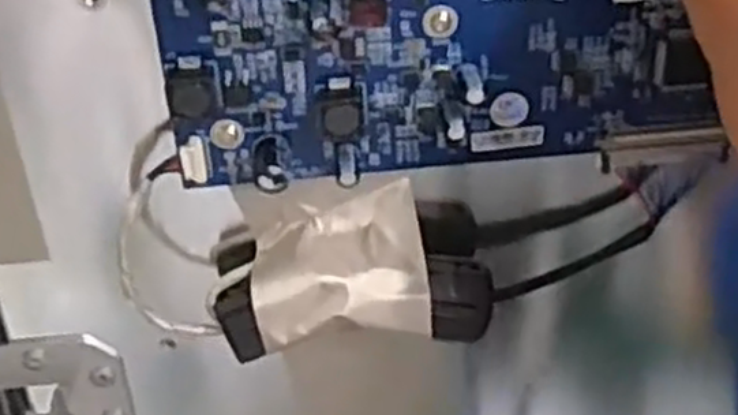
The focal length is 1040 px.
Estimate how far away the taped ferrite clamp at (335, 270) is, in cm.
30.8
